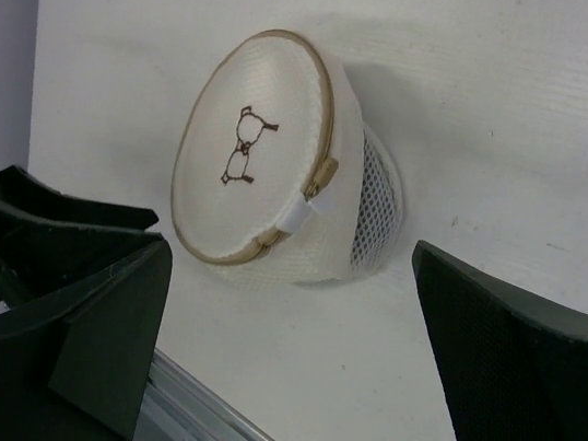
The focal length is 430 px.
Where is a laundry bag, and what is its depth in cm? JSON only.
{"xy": [285, 195], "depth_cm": 24.4}
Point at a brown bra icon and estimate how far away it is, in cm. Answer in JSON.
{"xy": [251, 124], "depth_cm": 28.6}
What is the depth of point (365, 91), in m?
0.34
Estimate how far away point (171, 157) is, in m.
0.47
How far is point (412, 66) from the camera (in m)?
0.31
